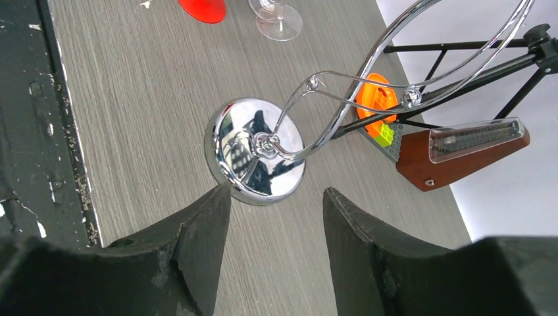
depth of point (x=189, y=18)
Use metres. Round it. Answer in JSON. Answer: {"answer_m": 0.39}
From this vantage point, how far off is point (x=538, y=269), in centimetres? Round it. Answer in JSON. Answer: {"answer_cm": 3}
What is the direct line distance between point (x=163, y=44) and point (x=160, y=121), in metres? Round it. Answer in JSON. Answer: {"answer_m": 0.11}
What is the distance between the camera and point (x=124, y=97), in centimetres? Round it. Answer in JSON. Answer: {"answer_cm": 31}
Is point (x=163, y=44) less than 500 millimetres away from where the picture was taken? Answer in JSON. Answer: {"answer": true}
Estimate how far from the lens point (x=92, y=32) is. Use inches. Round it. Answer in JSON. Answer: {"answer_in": 12}
